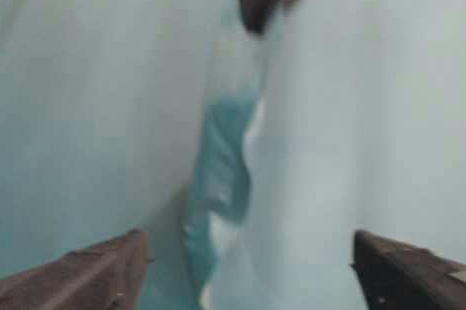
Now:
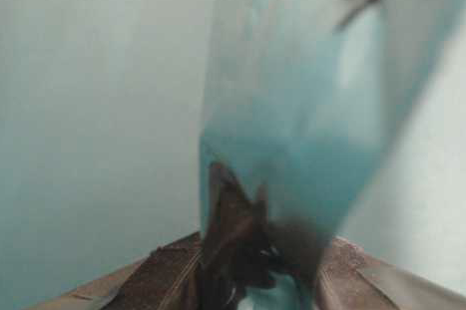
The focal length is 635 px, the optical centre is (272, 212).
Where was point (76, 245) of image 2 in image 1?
[124, 185]
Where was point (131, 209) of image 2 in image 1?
[151, 172]
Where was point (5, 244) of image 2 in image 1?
[90, 181]
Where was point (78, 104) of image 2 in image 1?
[124, 120]
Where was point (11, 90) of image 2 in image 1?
[89, 110]
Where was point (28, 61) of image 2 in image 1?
[97, 97]
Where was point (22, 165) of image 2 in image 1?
[97, 147]
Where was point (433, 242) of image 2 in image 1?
[301, 201]
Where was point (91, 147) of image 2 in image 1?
[131, 141]
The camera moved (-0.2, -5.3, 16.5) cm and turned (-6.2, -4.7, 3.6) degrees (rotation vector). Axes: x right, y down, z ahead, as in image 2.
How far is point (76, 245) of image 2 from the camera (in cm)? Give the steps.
Match in image 1: (124, 185)
Lens distortion: small
With the camera's turn undone = (124, 185) rotated by (6.2, 4.7, -3.6) degrees = (173, 124)
Shift in y = 124 - 245 = -121 px
Pixels from centre = 124 - 212 = -88 px
Depth = (focal length * move down - pixels from centre * move ahead) / shift = (635 * (-5.3) - (-88) * 16.5) / (-121) = (-3365.5 - (-1452)) / (-121) = -1913.5 / (-121) = 15.8 cm
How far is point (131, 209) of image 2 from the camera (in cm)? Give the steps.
Match in image 1: (151, 172)
Lens distortion: small
With the camera's turn undone = (151, 172) rotated by (6.2, 4.7, -3.6) degrees = (199, 109)
Shift in y = 109 - 209 = -100 px
Pixels from centre = 109 - 212 = -103 px
Depth = (focal length * move down - pixels from centre * move ahead) / shift = (635 * (-5.3) - (-103) * 16.5) / (-100) = (-3365.5 - (-1699.5)) / (-100) = -1666 / (-100) = 16.7 cm
